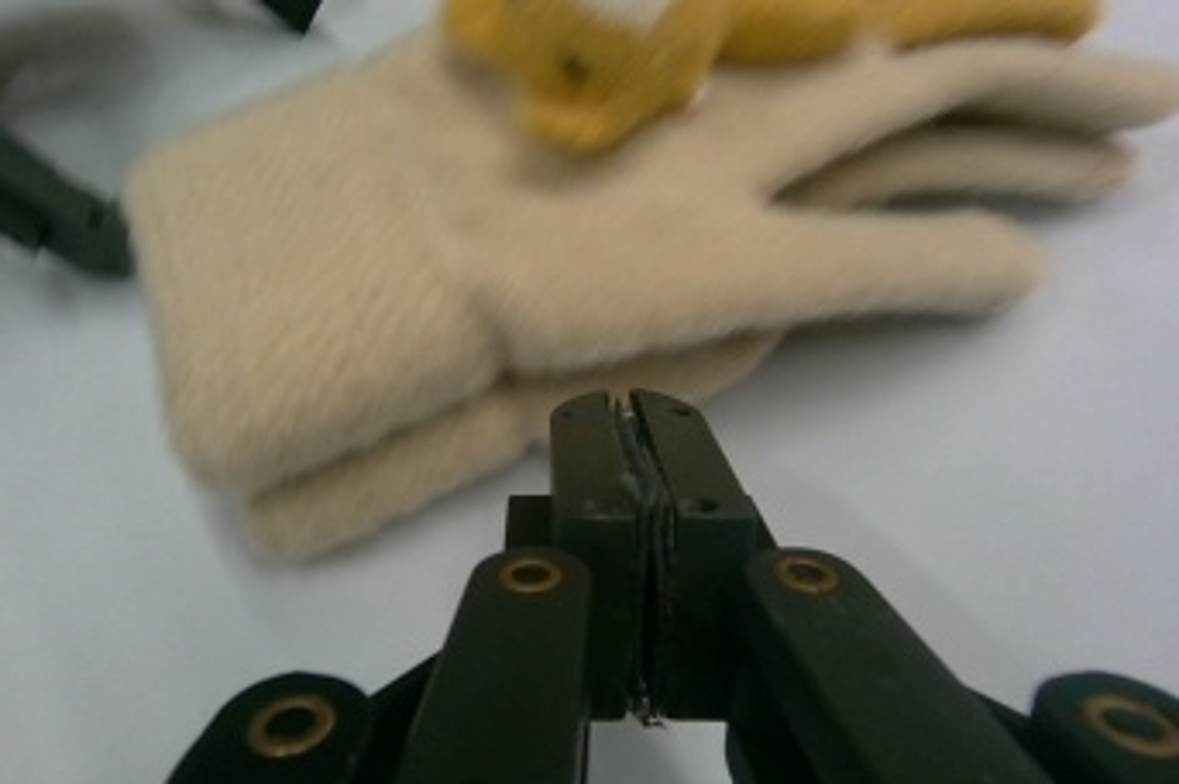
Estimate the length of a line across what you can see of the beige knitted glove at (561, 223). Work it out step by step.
Actual size ≈ 18.3 cm
Edges: (164, 366), (1057, 46)
Apparent size = √((1057 − 164)² + (366 − 46)²) = 949 px
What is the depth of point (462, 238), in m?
0.129
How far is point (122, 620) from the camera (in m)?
0.140
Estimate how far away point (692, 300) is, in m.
0.124
